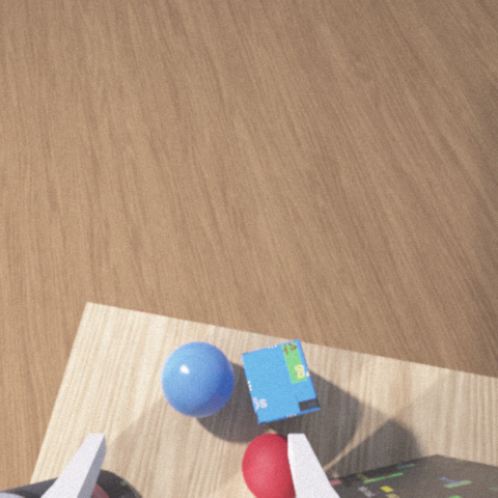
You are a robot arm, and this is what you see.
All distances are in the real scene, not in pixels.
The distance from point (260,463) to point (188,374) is 7 centimetres.
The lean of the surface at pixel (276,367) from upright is 90 deg.
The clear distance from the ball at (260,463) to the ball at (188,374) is 3 centimetres.
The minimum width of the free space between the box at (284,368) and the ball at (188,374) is 1 centimetre.
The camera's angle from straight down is 21 deg.
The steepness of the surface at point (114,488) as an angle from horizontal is 90 deg.
